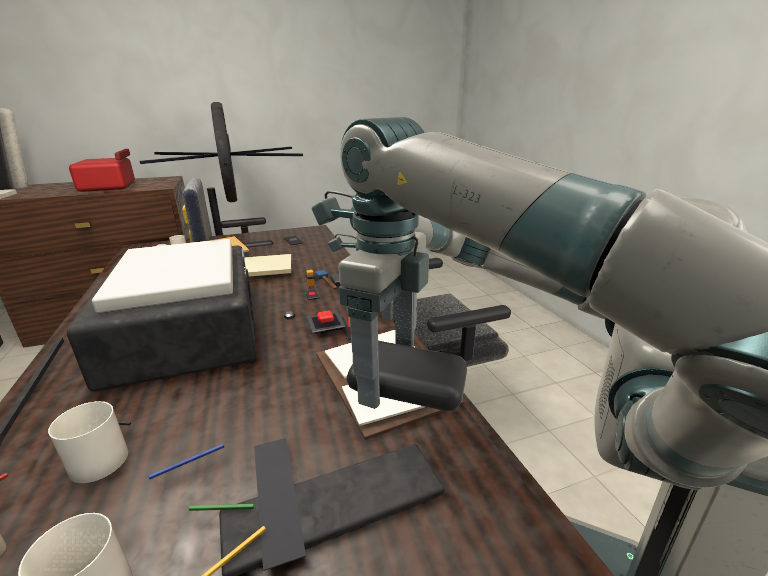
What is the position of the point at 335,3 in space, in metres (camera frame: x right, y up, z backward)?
(-0.402, 2.358, -3.322)

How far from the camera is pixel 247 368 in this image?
128.7 centimetres

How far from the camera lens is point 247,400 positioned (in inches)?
45.13

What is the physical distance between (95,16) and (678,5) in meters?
3.684

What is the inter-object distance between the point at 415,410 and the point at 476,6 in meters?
3.842

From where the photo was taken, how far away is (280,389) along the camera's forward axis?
3.903 ft

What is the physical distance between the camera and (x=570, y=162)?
281.7 cm

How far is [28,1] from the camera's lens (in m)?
2.728

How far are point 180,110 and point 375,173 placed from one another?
3585mm

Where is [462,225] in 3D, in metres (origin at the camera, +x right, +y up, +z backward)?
(0.063, 0.050, -0.320)

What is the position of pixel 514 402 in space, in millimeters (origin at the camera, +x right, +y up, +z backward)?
(733, -643, -2250)

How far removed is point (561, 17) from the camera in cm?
270.8

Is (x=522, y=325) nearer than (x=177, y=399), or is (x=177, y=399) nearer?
(x=177, y=399)

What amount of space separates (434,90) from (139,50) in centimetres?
248.3

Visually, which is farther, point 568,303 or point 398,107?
point 398,107

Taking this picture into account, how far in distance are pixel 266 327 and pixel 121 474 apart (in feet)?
2.246

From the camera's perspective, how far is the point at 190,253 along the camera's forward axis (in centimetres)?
149.3

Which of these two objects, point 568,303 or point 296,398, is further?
point 568,303

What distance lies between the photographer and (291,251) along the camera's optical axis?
7.628 feet

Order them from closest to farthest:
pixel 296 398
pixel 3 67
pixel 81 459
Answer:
1. pixel 81 459
2. pixel 296 398
3. pixel 3 67

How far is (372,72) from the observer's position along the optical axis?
3.622 metres

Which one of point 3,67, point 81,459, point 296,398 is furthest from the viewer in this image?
point 3,67

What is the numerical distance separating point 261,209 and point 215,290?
2.697 meters
